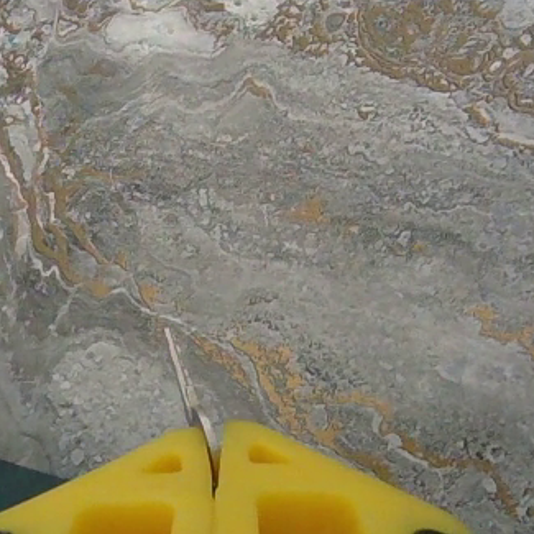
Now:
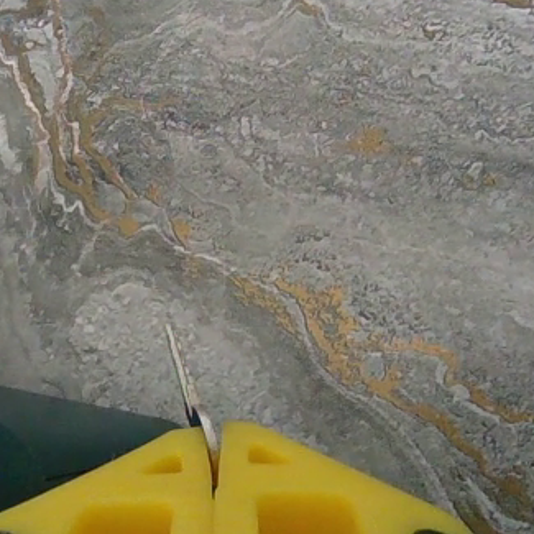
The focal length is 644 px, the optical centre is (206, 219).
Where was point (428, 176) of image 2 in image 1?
[363, 244]
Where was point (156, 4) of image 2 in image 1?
[123, 84]
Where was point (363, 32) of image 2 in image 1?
[306, 112]
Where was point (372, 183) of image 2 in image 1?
[315, 250]
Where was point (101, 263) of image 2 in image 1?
[75, 324]
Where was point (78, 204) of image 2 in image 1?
[54, 269]
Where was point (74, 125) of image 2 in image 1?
[50, 195]
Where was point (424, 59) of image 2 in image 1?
[359, 138]
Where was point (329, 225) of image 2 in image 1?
[277, 289]
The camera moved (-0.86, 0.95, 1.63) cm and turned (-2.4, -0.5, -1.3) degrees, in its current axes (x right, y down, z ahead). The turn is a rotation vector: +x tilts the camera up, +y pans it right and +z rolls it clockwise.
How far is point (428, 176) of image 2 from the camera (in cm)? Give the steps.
Same point in image 1: (363, 244)
Lens distortion: small
Without the rotation = (363, 244) rotated by (2.4, 0.5, 1.3) degrees = (369, 221)
Shift in x = 369 - 428 = -59 px
Pixels from centre = 369 - 206 = 163 px
Depth = (focal length * move right - pixels from centre * move ahead) / shift = (644 * (-0.86) - 163 * 1.63) / (-59) = (-553.84 - 265.69) / (-59) = -819.53 / (-59) = 13.9 cm
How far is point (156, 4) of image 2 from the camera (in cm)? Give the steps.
Same point in image 1: (123, 84)
Lens distortion: small
Without the rotation = (123, 84) rotated by (2.4, 0.5, 1.3) degrees = (131, 54)
Shift in y = 54 - 4 = 50 px
Pixels from centre = 54 - 219 = -165 px
Depth = (focal length * move down - pixels from centre * move ahead) / shift = (644 * 0.95 - (-165) * 1.63) / 50 = (611.8 - (-268.95)) / 50 = 880.75 / 50 = 17.6 cm
